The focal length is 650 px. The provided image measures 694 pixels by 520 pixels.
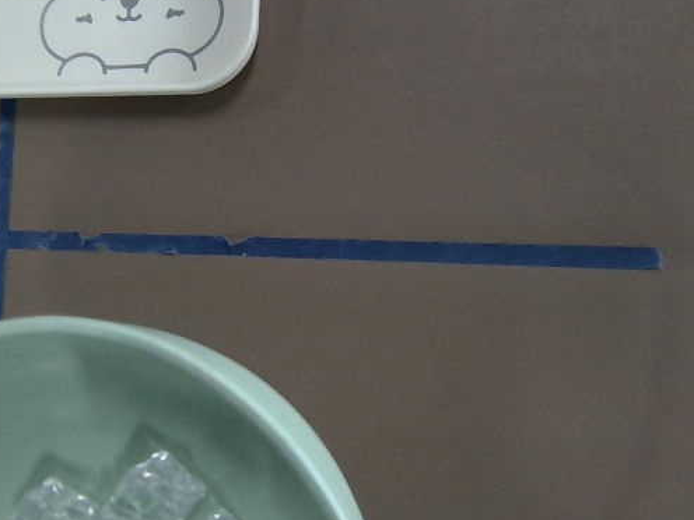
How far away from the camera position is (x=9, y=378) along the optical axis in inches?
7.07

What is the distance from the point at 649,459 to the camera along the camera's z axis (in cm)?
28.4

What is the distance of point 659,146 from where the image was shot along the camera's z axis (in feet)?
0.940

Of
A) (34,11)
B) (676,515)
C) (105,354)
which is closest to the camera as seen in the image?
(105,354)

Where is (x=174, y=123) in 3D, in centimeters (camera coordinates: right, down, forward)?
(-8.8, -7.0, 32.5)

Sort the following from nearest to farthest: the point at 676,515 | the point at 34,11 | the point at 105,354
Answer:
1. the point at 105,354
2. the point at 676,515
3. the point at 34,11

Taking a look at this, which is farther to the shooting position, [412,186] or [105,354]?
[412,186]

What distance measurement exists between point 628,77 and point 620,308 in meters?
0.102

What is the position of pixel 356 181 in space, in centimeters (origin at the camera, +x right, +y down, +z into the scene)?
(0.4, -3.8, 30.9)

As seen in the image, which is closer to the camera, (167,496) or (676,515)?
(167,496)

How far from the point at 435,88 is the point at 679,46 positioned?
105 millimetres

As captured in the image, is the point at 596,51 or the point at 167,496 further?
the point at 596,51

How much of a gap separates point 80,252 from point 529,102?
0.770 ft

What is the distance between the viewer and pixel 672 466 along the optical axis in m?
0.282

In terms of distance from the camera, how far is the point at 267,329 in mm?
314

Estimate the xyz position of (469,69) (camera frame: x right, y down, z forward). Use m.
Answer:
(0.057, -0.089, 0.301)

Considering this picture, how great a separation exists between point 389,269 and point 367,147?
0.059 m

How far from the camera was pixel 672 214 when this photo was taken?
285 millimetres

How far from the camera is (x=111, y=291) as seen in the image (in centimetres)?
32.8

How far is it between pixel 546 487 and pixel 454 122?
169 millimetres

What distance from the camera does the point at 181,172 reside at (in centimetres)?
32.4

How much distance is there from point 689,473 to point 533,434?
6.4cm

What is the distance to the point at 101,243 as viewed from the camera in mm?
330
